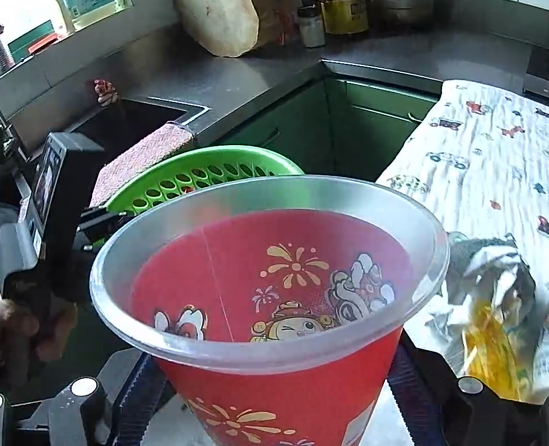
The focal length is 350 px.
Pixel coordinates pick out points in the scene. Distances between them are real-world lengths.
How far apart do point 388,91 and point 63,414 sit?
74.1 cm

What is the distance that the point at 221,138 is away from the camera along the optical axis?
0.605 metres

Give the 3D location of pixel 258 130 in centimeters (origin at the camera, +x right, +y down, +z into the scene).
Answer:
(-3.1, -18.2, 66.6)

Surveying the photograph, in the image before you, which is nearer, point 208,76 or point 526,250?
point 526,250

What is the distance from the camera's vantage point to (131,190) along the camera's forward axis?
0.428 meters

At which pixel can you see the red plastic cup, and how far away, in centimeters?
(269, 353), 5.6 centimeters

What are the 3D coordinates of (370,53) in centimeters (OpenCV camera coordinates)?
(22.3, -39.5, 71.2)

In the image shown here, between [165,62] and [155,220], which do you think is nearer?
[155,220]

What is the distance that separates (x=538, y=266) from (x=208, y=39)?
947 millimetres

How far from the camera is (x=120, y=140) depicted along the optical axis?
0.856 meters

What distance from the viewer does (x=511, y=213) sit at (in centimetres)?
28.9

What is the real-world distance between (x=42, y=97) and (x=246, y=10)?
0.572 m

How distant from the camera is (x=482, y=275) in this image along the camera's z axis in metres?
0.187

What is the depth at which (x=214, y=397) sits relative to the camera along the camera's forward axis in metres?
0.073

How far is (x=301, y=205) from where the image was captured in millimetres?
121

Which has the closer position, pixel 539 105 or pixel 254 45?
pixel 539 105

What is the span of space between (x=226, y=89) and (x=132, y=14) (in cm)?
48.2

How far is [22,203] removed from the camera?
1.758 ft

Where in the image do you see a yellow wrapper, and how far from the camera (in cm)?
(490, 342), 15.2 cm
